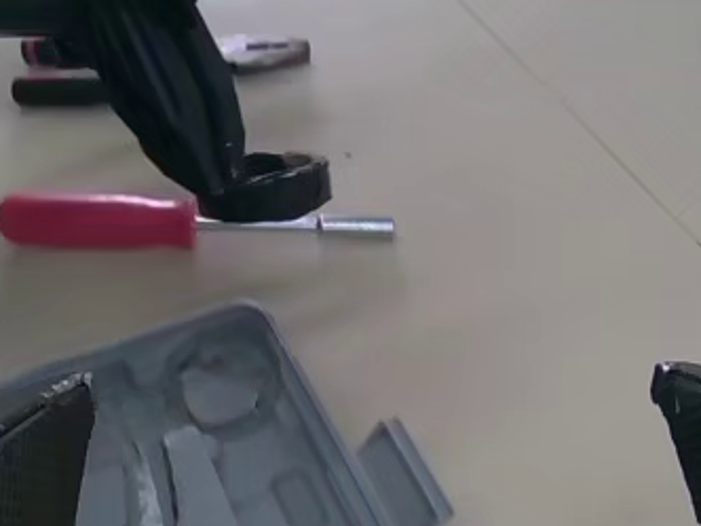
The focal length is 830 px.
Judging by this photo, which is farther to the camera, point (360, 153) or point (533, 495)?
point (360, 153)

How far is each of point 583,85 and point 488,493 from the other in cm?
24.6

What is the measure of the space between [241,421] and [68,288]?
0.104m

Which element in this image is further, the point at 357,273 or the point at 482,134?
the point at 482,134

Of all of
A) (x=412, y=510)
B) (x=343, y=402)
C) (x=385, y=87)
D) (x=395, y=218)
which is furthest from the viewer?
(x=385, y=87)

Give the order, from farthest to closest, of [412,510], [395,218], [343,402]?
1. [395,218]
2. [343,402]
3. [412,510]

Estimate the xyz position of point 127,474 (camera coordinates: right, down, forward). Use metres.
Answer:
(-0.078, 0.074, 0.283)

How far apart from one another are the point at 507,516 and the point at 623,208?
16.8 centimetres

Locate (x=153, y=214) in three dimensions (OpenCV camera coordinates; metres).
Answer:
(-0.085, -0.021, 0.354)

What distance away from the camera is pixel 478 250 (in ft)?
1.204

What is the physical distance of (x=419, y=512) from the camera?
262 mm

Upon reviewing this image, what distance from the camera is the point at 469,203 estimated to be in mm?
387

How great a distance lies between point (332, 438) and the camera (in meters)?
0.288

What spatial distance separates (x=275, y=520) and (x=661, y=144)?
27.0cm

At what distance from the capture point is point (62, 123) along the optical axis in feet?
1.366

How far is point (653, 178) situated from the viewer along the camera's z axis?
402 mm

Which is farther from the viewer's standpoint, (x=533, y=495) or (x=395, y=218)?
(x=395, y=218)

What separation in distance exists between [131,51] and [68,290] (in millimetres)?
129

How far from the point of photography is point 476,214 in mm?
383

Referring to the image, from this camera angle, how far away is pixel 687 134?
42.5 centimetres

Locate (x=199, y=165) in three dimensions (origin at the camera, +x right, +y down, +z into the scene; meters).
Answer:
(-0.047, -0.030, 0.256)

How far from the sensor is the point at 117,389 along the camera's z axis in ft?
0.999

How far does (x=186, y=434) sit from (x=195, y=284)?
0.081 meters
